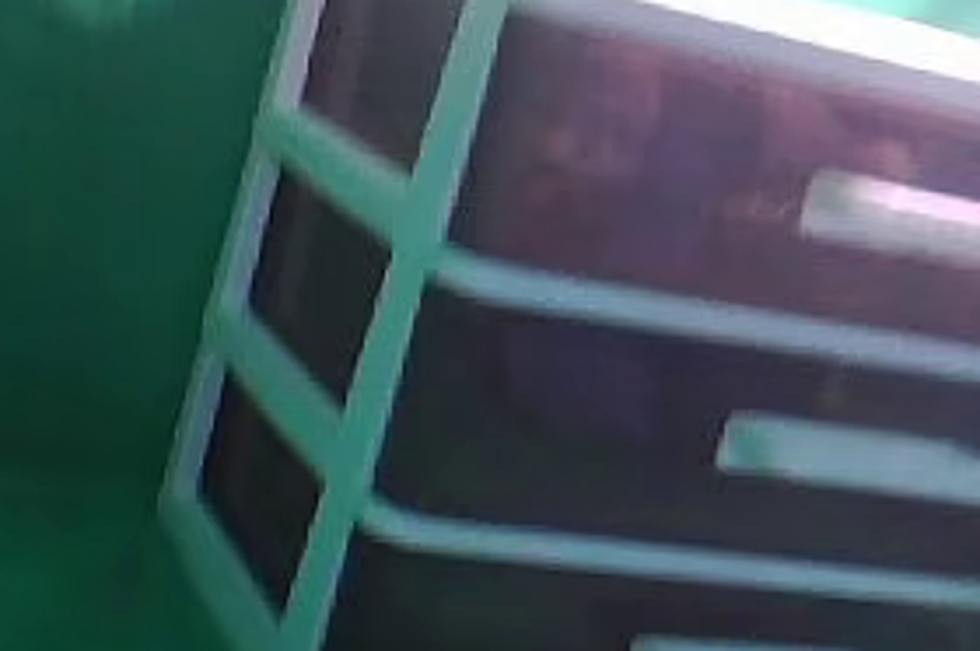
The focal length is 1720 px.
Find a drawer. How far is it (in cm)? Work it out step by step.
Location: (638, 148)
Endpoints: (839, 321), (889, 95)
Apparent size = √((889 - 839)² + (321 - 95)²) = 231 px
True size ≈ 7.8 cm
Distance from the camera = focal length × true size / apparent size = 1720 × 7.8 / 231 = 58.1 cm
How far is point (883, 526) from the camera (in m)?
0.651
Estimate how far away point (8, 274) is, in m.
0.761
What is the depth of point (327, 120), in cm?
69.7
